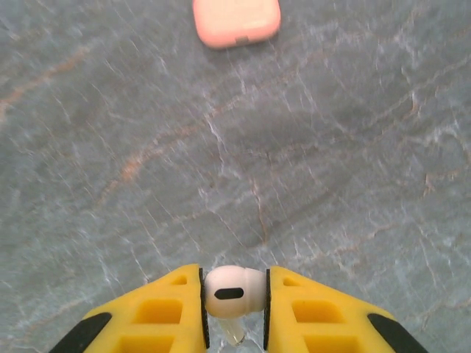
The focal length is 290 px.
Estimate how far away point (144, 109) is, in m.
0.204
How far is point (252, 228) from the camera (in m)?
0.181
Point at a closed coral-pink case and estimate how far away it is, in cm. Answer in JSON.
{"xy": [235, 20], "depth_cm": 19.3}
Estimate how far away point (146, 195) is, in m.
0.190
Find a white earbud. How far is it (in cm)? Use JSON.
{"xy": [233, 289], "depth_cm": 8.4}
